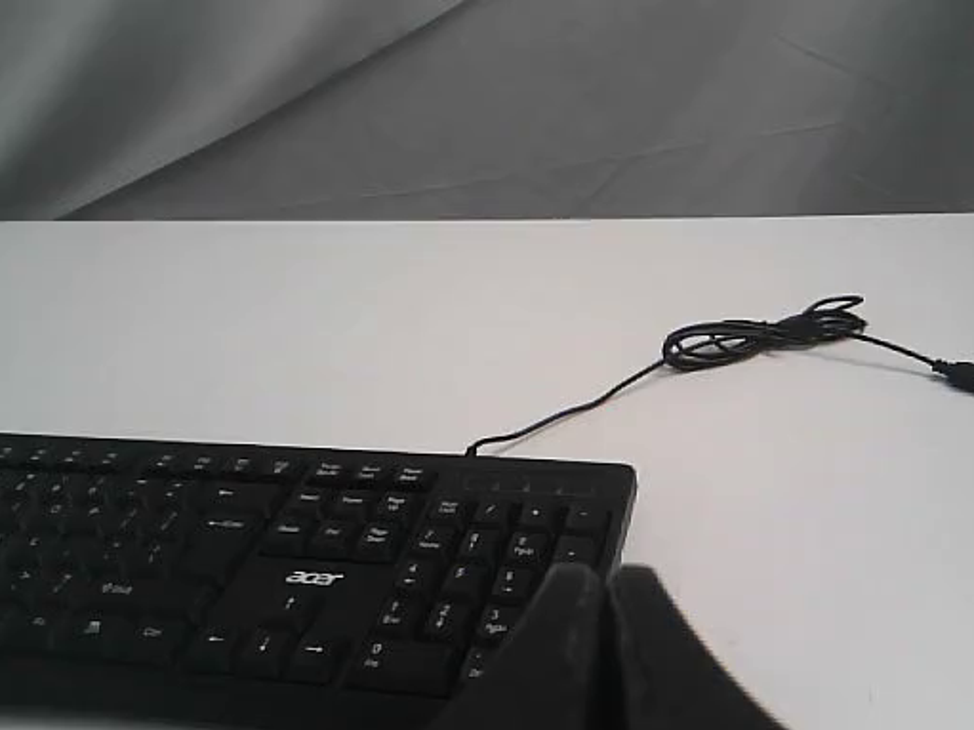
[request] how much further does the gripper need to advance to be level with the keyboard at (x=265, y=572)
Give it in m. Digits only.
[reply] 0.228
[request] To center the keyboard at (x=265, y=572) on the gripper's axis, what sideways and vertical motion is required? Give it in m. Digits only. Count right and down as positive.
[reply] (-0.126, 0.113)
